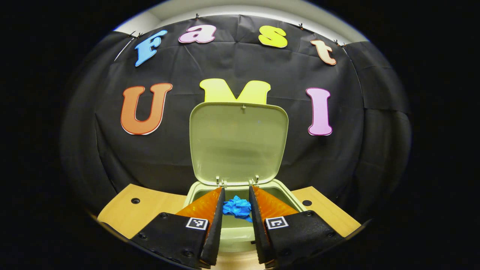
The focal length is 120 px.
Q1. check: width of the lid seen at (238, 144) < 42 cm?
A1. Yes

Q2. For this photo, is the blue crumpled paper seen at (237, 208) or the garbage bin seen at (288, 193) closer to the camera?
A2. The blue crumpled paper, it seems.

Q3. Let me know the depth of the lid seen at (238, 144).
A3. Around 20.4 cm.

